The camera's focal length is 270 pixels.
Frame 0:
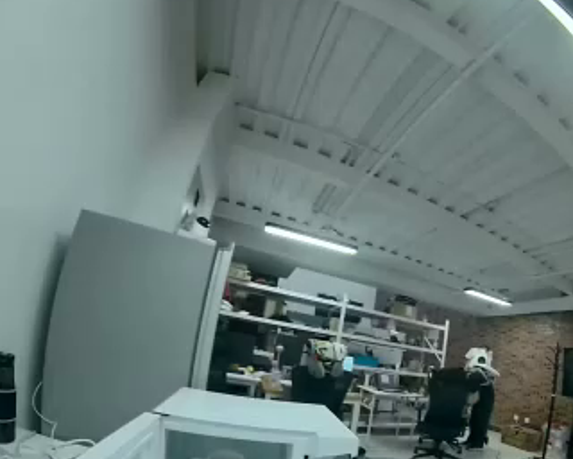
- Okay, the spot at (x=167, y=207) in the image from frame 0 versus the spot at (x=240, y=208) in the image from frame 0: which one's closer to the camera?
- the spot at (x=167, y=207) in the image from frame 0
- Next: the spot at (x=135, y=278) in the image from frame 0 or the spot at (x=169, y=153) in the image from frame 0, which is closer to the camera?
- The spot at (x=135, y=278) in the image from frame 0, I think.
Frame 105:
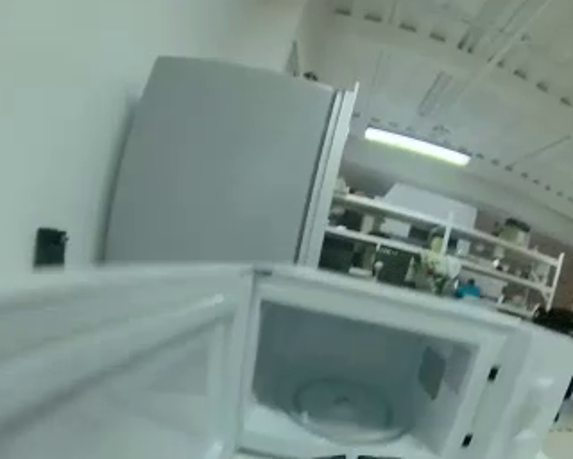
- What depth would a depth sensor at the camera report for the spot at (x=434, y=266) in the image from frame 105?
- I'd say 5.2 feet.
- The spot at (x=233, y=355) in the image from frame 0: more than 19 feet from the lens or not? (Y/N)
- N
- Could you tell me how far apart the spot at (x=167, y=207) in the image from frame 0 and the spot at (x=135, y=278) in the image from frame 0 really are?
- Straight line: 2.7 feet.
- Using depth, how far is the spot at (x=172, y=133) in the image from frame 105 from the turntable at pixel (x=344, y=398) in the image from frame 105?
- 2.4 feet or so.
